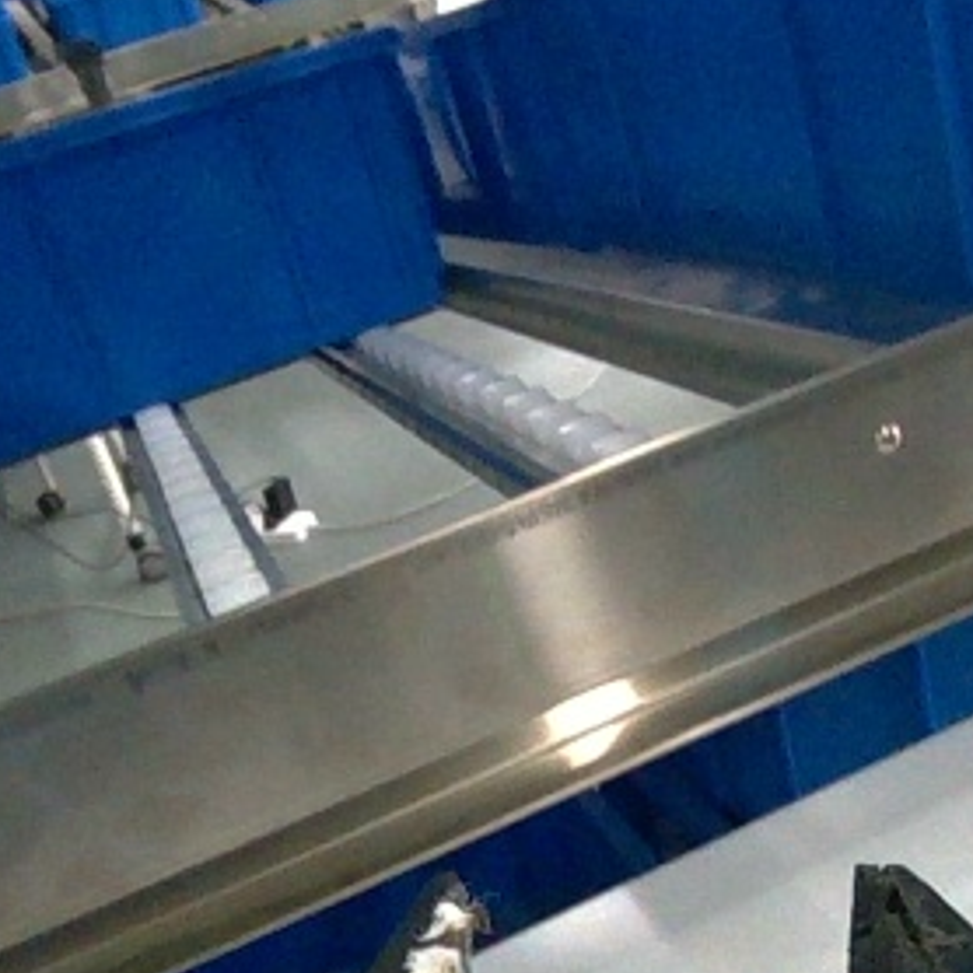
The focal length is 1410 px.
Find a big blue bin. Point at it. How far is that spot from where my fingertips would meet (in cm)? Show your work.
Where the fingertips would meet: at (658, 921), depth ≈ 10.0 cm
Big blue bin: at (106, 264), depth ≈ 80.8 cm
Ahead = object depth − fingertip depth = 80.8 − 10.0 = 70.8 cm
Right of the fingertips ≈ -25.5 cm
Down from the fingertips ≈ -21.8 cm
Distance = √(ahead² + right² + down²) = √(70.8² + (-25.5)² + (-21.8)²) = 78.3 cm
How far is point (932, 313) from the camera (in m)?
0.472
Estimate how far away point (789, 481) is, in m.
0.437
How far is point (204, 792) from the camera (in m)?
0.401
